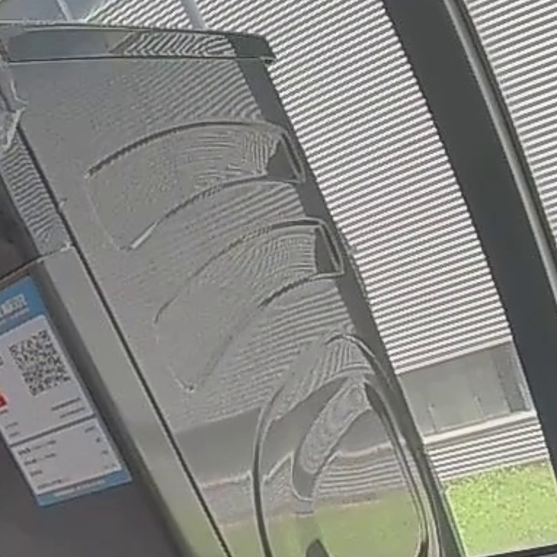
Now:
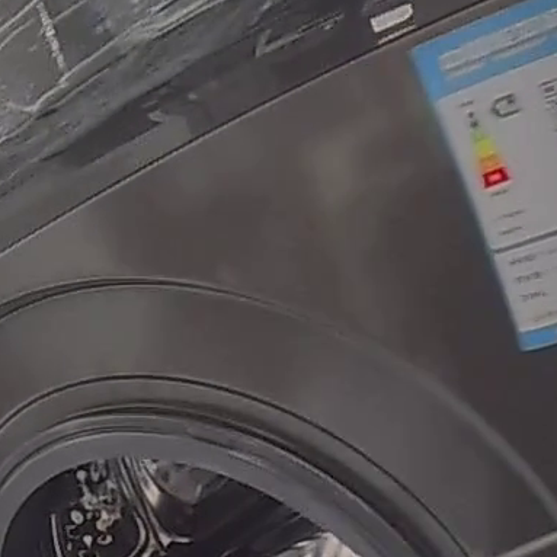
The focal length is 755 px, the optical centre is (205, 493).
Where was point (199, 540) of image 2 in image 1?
out of view
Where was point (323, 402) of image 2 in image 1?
out of view
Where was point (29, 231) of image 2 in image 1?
out of view
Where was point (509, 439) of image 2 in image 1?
out of view
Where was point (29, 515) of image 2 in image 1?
out of view
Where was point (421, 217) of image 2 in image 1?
out of view
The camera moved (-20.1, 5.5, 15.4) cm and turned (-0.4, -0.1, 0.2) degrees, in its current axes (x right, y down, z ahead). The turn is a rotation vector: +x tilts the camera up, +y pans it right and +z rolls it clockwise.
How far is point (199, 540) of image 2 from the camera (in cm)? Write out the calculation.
In image 1: out of view, so can't triangulate
Depth ≈ 77.3 cm
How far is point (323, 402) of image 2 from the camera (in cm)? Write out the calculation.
In image 1: out of view, so can't triangulate
Depth ≈ 30.8 cm
